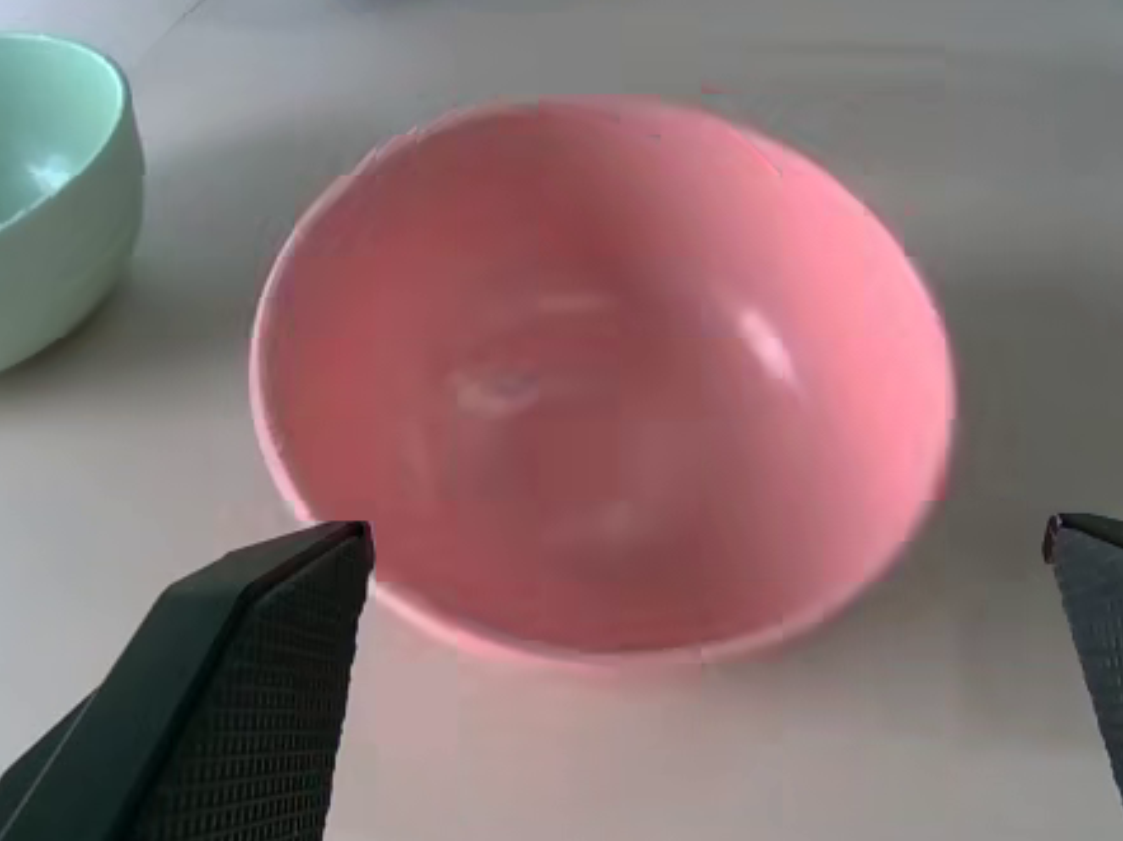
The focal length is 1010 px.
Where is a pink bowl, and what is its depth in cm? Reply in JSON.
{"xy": [598, 372], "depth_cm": 25.6}
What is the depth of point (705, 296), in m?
0.253
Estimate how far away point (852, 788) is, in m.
0.191
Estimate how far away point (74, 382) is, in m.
0.275
